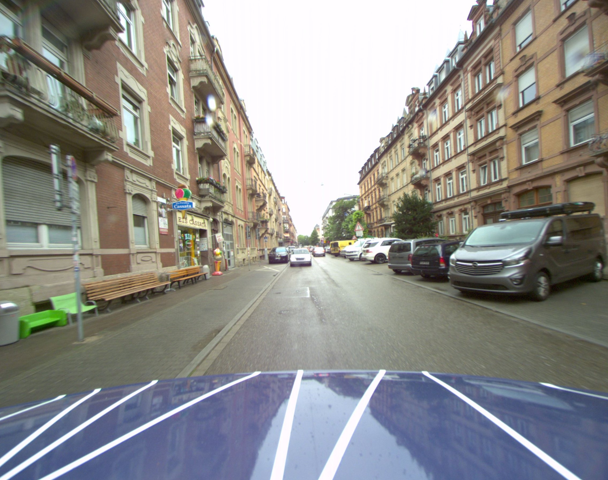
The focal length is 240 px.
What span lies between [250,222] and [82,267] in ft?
63.3

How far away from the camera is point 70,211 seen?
623 cm

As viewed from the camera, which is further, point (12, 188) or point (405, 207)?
point (405, 207)

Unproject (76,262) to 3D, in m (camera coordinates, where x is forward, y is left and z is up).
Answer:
(6.00, 5.73, -0.58)

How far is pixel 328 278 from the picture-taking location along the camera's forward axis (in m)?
12.6

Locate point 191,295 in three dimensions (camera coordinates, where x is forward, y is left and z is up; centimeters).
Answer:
(904, 426, -209)

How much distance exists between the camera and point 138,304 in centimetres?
752

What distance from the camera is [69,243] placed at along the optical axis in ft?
20.4

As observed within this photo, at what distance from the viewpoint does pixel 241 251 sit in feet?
71.7

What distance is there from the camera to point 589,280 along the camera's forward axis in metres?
6.76

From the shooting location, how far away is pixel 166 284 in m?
9.64

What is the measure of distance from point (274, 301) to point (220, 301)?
1.80 metres

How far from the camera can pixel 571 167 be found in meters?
12.9

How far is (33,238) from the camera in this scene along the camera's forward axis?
5371mm

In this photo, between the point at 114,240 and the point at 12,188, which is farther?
the point at 114,240

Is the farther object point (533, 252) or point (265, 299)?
point (265, 299)

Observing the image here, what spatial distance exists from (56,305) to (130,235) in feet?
10.2

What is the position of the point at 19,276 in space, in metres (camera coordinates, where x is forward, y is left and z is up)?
(4.78, 5.73, -0.75)

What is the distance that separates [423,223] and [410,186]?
8561 mm

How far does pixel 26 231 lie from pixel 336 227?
55831 millimetres

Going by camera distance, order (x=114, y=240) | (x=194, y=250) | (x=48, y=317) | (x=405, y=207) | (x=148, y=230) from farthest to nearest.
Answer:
(x=405, y=207) → (x=194, y=250) → (x=148, y=230) → (x=114, y=240) → (x=48, y=317)

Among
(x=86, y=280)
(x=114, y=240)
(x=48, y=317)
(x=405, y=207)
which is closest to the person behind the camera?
(x=48, y=317)

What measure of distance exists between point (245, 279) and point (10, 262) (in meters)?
8.91
